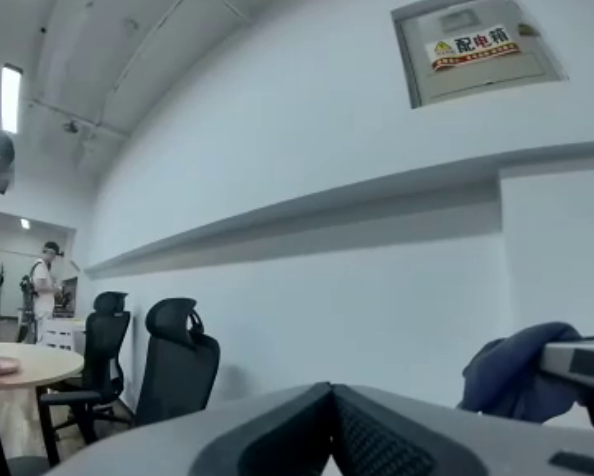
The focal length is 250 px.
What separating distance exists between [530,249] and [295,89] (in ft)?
3.225

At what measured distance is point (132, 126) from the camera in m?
2.718

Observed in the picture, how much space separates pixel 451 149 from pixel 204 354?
3.068ft

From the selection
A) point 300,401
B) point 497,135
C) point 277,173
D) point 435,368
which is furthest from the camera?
point 277,173

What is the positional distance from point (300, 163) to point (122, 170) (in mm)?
2790

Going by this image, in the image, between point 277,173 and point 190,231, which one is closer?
point 277,173

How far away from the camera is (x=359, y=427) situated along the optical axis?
0.245ft

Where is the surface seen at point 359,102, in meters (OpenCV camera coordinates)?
(0.189, -0.435, 0.732)

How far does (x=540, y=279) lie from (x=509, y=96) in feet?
1.498

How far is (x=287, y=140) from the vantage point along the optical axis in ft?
2.946

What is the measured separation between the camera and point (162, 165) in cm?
170.8

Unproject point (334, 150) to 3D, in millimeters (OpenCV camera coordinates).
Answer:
(112, -271, 743)

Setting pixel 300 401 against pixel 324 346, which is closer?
pixel 300 401

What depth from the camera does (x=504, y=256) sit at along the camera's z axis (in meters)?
0.516

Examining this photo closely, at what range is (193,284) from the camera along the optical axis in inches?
55.05

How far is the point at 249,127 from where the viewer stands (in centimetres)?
108.4

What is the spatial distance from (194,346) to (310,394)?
2.728 feet

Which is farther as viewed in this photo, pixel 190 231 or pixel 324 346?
pixel 190 231

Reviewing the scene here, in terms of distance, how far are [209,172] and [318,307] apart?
2.763 ft

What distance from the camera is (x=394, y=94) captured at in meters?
0.659

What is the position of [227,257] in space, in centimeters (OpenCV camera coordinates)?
(-34.4, 9.5, 122.5)

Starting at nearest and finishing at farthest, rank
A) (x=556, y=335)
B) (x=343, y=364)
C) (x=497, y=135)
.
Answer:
(x=556, y=335) < (x=497, y=135) < (x=343, y=364)

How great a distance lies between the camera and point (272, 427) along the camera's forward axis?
6.7 cm
